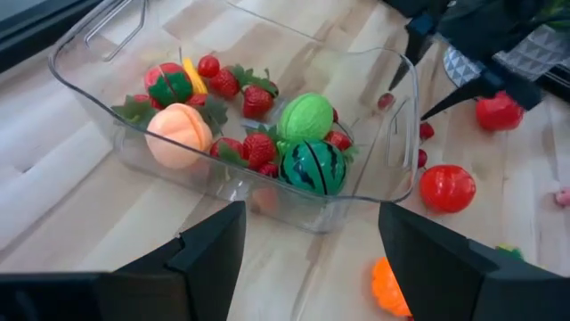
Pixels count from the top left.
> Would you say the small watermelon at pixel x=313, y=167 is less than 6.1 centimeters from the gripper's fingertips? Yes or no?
No.
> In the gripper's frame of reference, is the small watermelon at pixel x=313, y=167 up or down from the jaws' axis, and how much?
You'd move 0.029 meters down.
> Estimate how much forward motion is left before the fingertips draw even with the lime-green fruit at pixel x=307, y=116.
0.189 meters ahead.
